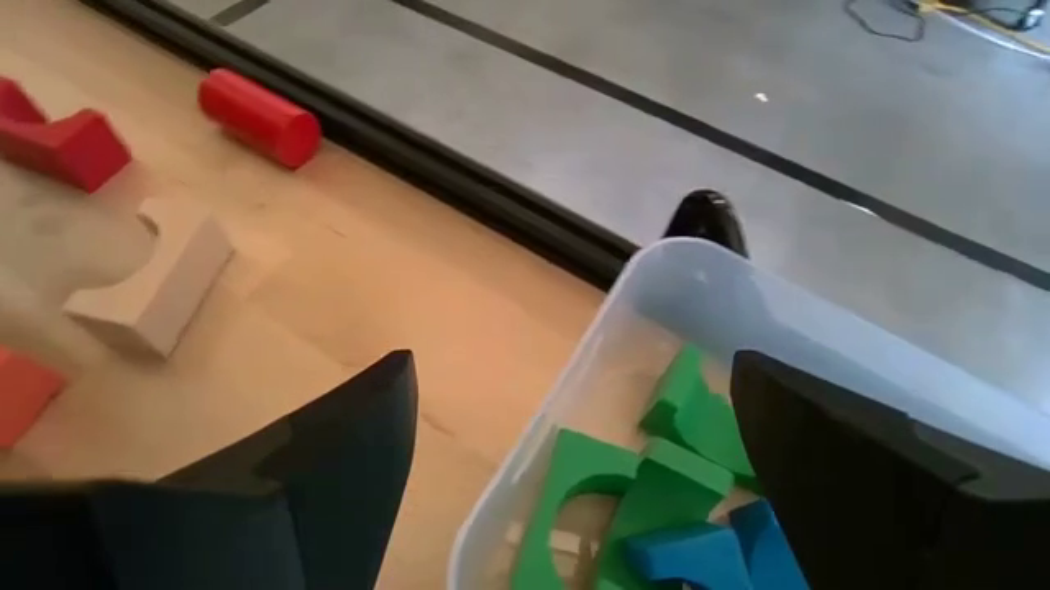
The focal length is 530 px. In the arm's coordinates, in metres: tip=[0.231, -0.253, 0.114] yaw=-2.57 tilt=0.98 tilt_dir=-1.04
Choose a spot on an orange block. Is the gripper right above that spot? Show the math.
Orange block: at (30, 384)
Spot straight below the gripper: (534, 503)
Gap right in the image ≈ -0.199 m
Gap up in the image ≈ 0.042 m
Image right, in the arm's axes = (cos(yaw), sin(yaw)) = (cos(-2.57), sin(-2.57)) = (-0.841, -0.541)
Image up, in the arm's axes = (-sin(yaw), cos(yaw)) = (0.541, -0.841)
Move = gap right · image right + gap up · image up = -0.199 · (-0.841, -0.541) + 0.042 · (0.541, -0.841) = (0.190, 0.072) m
Goal = tip + move = (0.231, -0.253) + (0.190, 0.072) = (0.421, -0.181) m
Length of the move = √(0.190² + 0.072²) = 0.203 m
Lined up (within 0.02 m)? 0.203 ≥ 0.02, so no
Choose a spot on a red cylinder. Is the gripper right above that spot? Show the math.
Red cylinder: at (271, 123)
Spot straight below the gripper: (534, 503)
Gap right in the image ≈ -0.135 m
Gap up in the image ≈ 0.180 m
Image right, in the arm's axes = (cos(yaw), sin(yaw)) = (cos(-2.57), sin(-2.57)) = (-0.841, -0.541)
Image up, in the arm's axes = (-sin(yaw), cos(yaw)) = (0.541, -0.841)
Move = gap right · image right + gap up · image up = -0.135 · (-0.841, -0.541) + 0.180 · (0.541, -0.841) = (0.211, -0.078) m
Goal = tip + move = (0.231, -0.253) + (0.211, -0.078) = (0.442, -0.331) m
Length of the move = √(0.211² + (-0.078)²) = 0.225 m
Lined up (within 0.02 m)? 0.225 ≥ 0.02, so no
